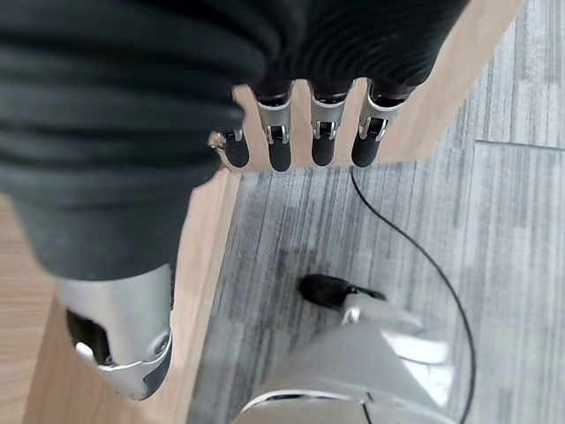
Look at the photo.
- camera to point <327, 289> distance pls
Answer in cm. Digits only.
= 54.7
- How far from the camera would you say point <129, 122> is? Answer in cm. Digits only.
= 4.6
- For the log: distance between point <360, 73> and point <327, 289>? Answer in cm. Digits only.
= 50.7
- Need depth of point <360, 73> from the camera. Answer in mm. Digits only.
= 78
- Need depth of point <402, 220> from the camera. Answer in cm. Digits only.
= 56.0
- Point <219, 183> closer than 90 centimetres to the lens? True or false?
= True.
